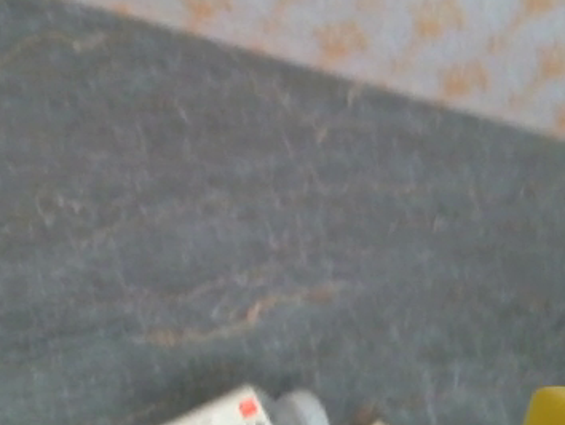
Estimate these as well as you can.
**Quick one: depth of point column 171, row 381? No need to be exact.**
45 cm

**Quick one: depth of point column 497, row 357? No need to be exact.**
57 cm

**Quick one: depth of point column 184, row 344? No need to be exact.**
47 cm

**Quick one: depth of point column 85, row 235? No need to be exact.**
47 cm

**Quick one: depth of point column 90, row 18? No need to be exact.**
57 cm

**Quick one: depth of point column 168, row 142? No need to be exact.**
54 cm

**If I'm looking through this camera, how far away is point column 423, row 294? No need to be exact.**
57 cm

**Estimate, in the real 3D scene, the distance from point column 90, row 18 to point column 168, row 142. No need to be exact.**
15 cm

